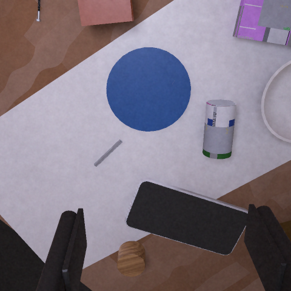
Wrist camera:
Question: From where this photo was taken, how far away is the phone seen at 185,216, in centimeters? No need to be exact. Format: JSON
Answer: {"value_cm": 43}

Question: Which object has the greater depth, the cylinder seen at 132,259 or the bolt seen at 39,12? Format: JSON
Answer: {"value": "cylinder"}

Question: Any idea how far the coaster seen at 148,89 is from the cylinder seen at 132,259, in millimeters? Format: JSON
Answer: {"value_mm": 218}

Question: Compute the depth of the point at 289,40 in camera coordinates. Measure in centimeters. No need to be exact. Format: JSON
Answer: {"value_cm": 34}

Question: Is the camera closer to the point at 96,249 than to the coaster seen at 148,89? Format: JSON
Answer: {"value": false}

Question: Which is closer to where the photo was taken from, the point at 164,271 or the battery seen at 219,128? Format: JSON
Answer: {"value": "battery seen at 219,128"}

